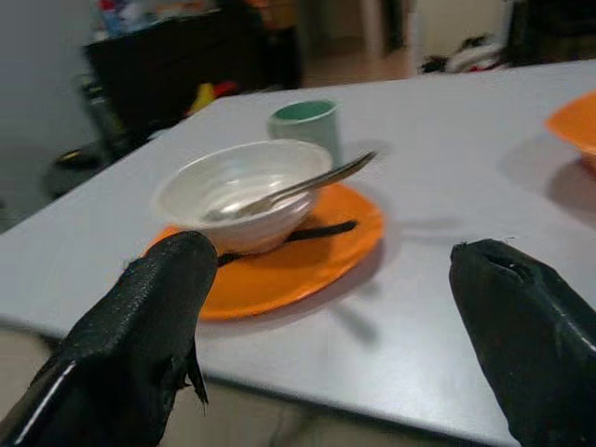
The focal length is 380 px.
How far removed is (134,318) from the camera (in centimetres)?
6.3

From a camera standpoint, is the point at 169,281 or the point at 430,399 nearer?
the point at 169,281

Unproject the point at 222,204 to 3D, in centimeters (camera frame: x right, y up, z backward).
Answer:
(-8.1, 2.0, -38.1)

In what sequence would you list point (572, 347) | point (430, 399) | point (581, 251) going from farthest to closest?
point (581, 251), point (430, 399), point (572, 347)

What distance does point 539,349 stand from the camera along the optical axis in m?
0.07

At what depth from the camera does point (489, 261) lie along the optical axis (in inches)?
3.34

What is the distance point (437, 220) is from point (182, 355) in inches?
12.25

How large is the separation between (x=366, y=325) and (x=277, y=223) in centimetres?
10.0

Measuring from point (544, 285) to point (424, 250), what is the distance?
0.834 ft

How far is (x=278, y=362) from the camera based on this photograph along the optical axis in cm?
25.4

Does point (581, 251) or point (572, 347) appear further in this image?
point (581, 251)

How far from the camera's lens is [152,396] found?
0.07 m

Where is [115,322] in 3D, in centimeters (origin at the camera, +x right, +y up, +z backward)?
(-3.0, -1.6, -6.2)

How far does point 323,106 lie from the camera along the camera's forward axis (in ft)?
1.55

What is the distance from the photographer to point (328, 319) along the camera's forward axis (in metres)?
0.28

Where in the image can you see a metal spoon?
(290, 189)

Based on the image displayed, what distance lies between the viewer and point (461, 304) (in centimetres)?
9.6

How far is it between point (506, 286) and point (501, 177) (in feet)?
1.17
